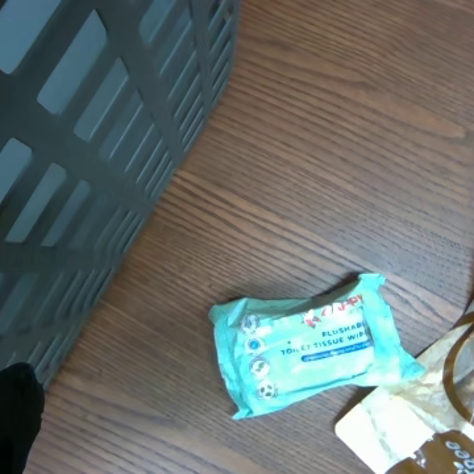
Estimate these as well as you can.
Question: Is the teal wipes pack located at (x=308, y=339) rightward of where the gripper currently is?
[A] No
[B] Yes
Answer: [B] Yes

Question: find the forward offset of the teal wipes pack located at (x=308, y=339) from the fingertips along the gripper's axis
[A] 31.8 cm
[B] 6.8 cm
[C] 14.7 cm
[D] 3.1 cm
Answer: [C] 14.7 cm

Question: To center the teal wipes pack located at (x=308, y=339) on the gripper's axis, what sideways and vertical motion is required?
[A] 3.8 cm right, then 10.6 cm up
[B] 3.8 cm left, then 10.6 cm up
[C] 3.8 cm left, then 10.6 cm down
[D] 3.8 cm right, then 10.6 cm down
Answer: [D] 3.8 cm right, then 10.6 cm down

